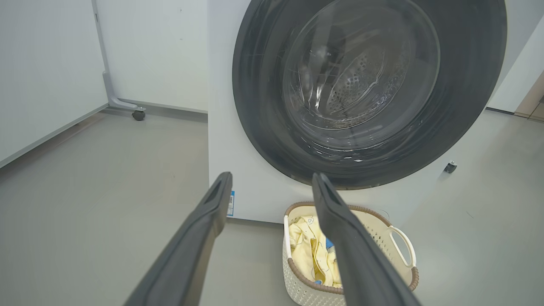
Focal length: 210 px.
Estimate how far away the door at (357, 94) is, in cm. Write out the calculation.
Actual size ~ 47.4 cm
Endpoints: (233, 94), (491, 94)
Size in pixels = 491 - 233 = 258 px
Distance = focal length * actual size / size in pixels = 210 * 47.4 / 258 = 38.6 cm
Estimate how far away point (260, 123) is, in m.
0.43
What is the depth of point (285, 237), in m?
0.45
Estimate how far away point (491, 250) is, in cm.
69.3
